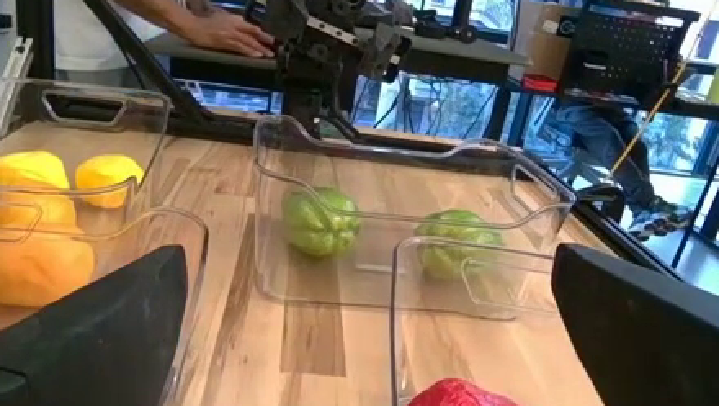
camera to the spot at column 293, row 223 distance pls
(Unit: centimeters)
I'd say 45.5 centimeters.
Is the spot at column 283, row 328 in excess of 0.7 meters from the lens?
no
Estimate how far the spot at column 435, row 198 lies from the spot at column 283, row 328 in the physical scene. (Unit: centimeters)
About 34.6 centimeters.
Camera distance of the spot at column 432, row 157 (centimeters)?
It's roughly 79.8 centimeters from the lens.
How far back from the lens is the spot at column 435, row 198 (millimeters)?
Depth: 682 millimeters.
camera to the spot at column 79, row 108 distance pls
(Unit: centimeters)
Estimated at 73.3 centimeters.
